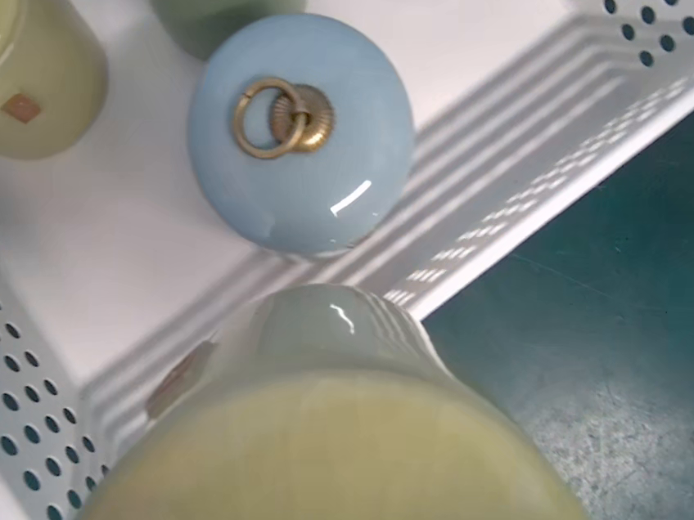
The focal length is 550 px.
Given that the white basket at (83, 266) won't move, must the pale blue tea canister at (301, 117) go left or right to reach it? left
To get to the pale blue tea canister, which way along the depth axis does the white basket at (83, 266) move, closer to the camera or farther from it? closer
Quick one: the pale blue tea canister wider than 4 centimetres? (Y/N) Y
Toward the pale blue tea canister in the image: is the white basket at (83, 266) moved up or down? up
